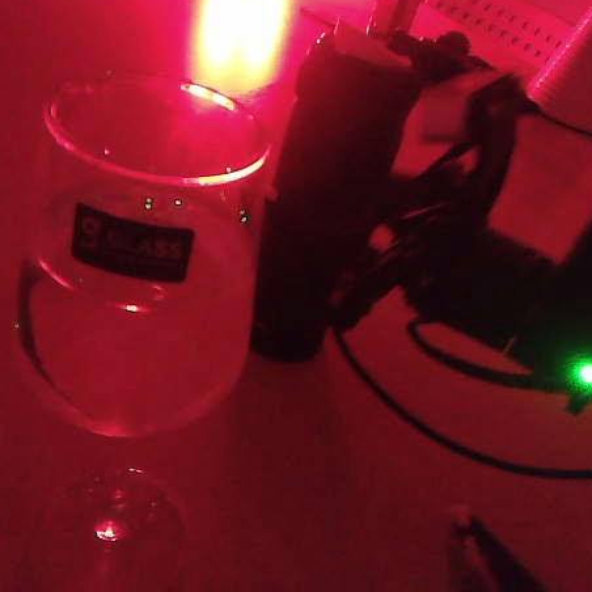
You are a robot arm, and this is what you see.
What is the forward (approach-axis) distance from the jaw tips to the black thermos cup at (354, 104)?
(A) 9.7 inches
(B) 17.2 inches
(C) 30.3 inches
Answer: (A)
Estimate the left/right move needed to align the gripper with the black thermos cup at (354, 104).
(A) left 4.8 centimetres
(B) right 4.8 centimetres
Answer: (B)
